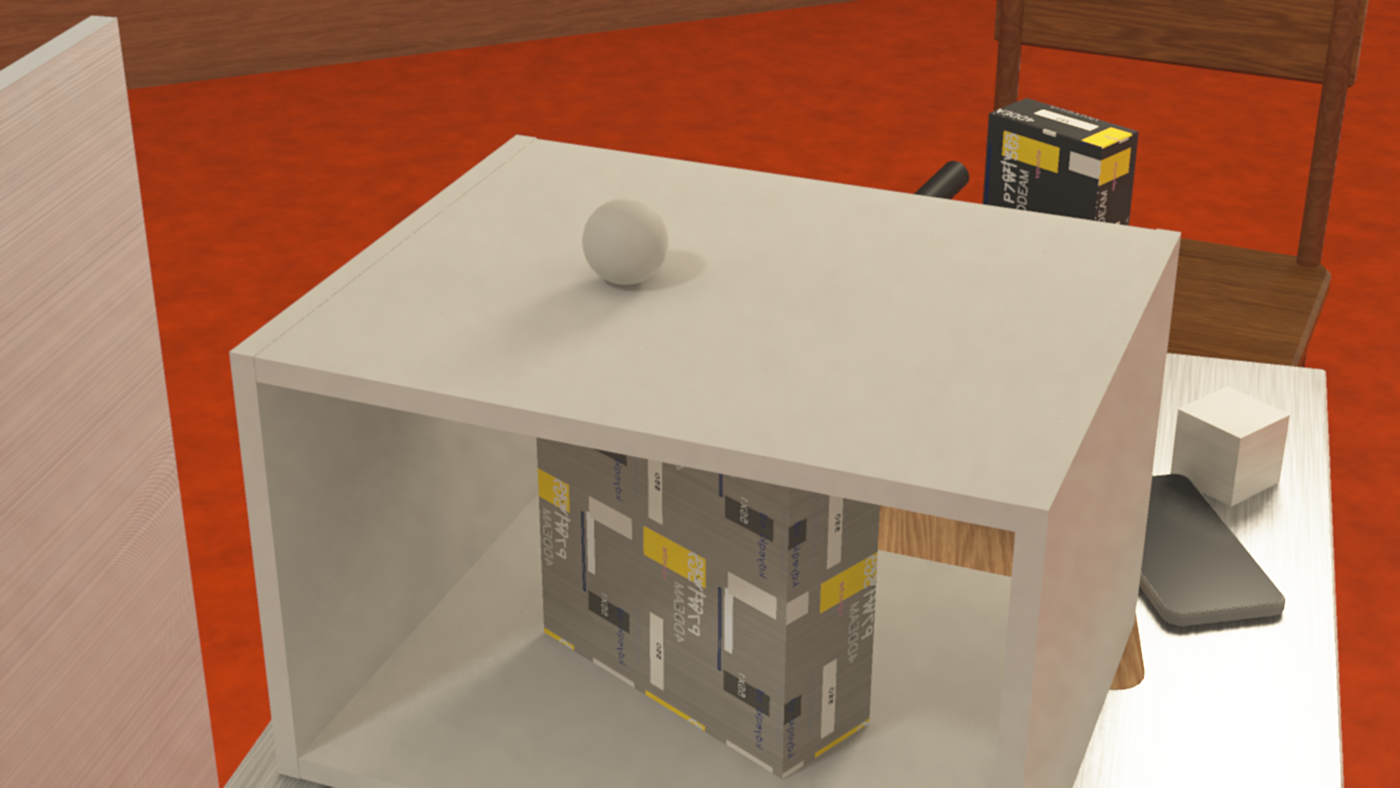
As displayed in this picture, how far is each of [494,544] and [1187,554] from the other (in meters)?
0.388

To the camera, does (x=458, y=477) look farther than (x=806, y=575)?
Yes

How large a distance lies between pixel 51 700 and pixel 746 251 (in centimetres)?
77.4

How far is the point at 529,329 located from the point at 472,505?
0.773 feet

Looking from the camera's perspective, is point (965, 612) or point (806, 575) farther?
point (965, 612)

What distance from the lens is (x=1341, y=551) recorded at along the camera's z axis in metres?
2.768

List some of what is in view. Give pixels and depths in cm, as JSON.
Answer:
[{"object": "phone", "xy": [1199, 561], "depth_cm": 116.1}]

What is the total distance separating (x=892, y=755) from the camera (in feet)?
3.281

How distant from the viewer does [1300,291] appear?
2401 millimetres

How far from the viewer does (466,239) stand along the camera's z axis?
1009 millimetres

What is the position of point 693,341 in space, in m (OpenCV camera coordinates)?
(-0.003, -0.023, 0.911)

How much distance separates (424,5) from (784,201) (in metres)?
3.609

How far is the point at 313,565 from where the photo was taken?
97.9cm

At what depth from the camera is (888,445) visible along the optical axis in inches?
32.65

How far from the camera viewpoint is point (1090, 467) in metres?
0.867

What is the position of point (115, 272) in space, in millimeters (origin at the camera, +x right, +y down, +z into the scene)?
(-431, -90, 1538)

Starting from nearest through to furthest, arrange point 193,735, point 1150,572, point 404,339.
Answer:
point 404,339 → point 1150,572 → point 193,735

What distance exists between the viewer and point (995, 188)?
1.331m
